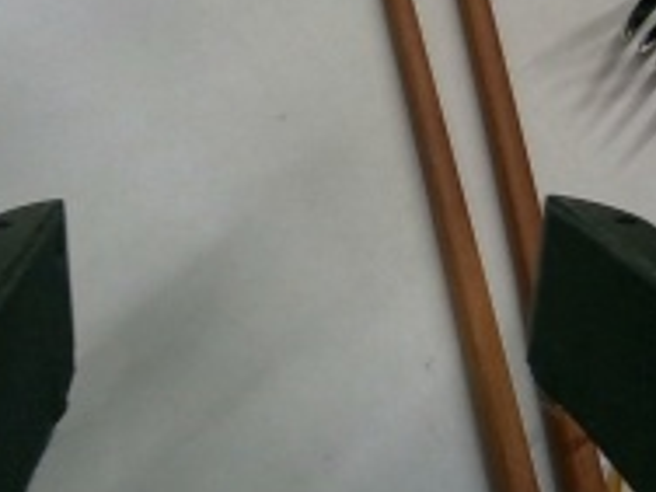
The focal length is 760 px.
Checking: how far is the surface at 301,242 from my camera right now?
It's roughly 14.9 centimetres from the lens.
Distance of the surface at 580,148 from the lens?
Looks like 17.0 centimetres.
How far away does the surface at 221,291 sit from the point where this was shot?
The camera is 14.2 centimetres from the surface at 221,291.
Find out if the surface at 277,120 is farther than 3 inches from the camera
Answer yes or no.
Yes
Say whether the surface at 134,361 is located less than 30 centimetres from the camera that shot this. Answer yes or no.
Yes
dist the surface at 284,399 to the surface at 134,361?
They're about 2.8 centimetres apart.
